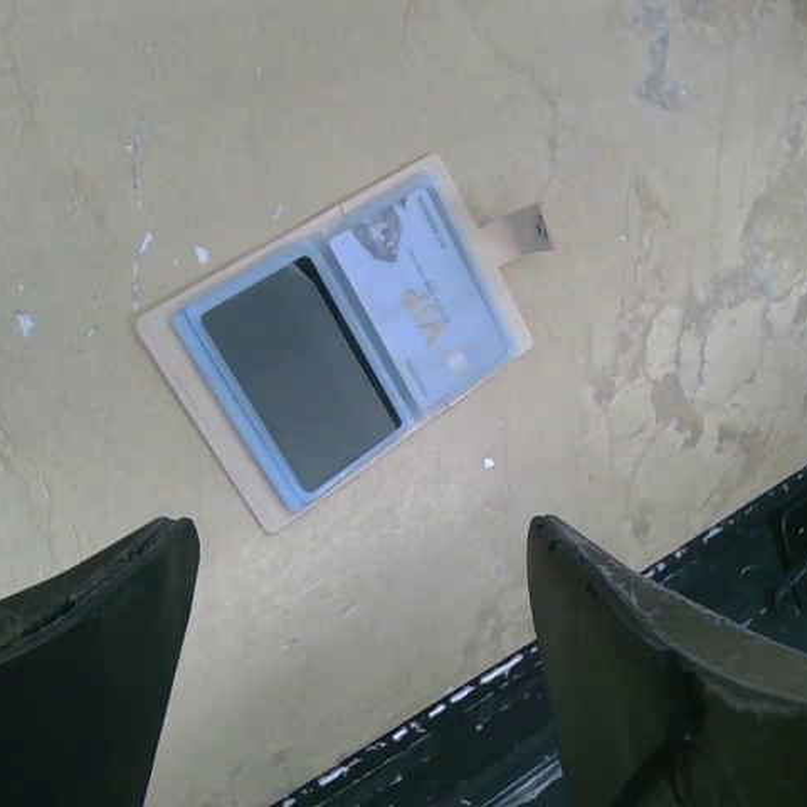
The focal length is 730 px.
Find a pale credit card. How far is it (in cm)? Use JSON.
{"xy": [399, 256], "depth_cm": 32.1}
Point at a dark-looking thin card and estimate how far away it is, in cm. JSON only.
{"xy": [279, 335], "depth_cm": 29.6}
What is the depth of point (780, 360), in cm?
44.4
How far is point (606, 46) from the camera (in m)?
0.377
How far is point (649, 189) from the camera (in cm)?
39.3
